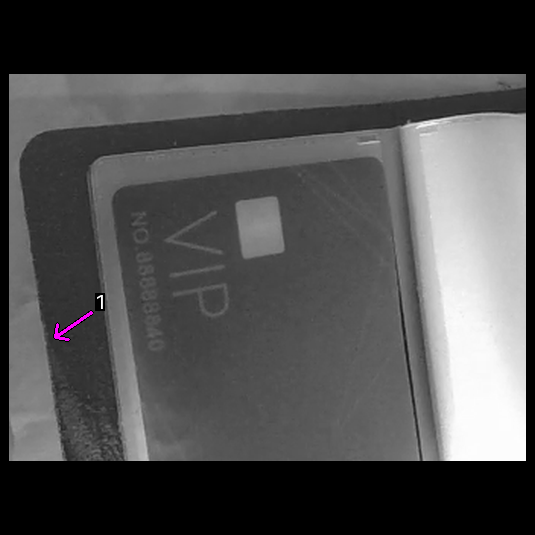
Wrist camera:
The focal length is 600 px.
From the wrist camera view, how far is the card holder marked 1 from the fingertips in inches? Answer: 1.8in
